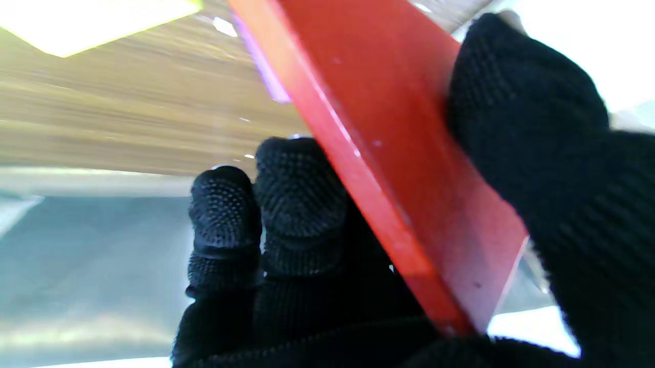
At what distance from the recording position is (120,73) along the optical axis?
0.185 meters

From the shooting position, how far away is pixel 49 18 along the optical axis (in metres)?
0.133

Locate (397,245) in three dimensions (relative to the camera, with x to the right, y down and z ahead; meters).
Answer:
(0.017, 0.017, 0.073)

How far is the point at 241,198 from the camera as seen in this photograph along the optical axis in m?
0.098

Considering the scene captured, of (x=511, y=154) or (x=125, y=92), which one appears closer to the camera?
(x=511, y=154)

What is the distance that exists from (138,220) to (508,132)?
429mm

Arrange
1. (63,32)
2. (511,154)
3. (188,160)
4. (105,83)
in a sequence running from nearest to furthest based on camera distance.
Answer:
(511,154) → (63,32) → (105,83) → (188,160)

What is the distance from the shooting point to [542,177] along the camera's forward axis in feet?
0.179

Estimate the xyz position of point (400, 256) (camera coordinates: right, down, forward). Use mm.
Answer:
(18, 20, 74)

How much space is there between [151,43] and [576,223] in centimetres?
20.6

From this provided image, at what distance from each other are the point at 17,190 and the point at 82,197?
0.069 metres

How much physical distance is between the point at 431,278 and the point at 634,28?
18.1 cm

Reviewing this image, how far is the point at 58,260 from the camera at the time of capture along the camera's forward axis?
1.050 feet

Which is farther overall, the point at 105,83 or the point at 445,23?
the point at 105,83

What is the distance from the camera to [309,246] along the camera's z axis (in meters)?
0.087

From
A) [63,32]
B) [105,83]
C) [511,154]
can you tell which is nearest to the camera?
[511,154]

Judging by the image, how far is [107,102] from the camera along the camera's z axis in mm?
215

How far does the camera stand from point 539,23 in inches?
5.57

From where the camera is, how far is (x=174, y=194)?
0.394 meters

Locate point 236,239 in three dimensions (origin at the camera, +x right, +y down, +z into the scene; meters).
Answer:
(-0.036, 0.021, 0.102)

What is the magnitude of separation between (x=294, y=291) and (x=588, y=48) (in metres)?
0.203

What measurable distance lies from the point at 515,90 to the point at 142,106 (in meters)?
0.252

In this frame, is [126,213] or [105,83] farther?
[126,213]
